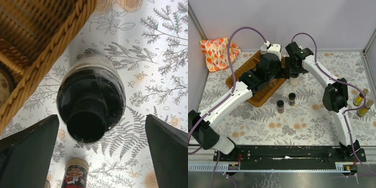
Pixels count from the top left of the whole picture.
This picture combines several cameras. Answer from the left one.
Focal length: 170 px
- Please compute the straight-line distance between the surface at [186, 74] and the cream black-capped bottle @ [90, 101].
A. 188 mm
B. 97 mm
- A
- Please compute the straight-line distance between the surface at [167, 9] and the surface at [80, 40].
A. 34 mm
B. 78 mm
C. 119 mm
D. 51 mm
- C
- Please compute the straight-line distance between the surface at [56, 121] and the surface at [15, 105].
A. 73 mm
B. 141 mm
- A
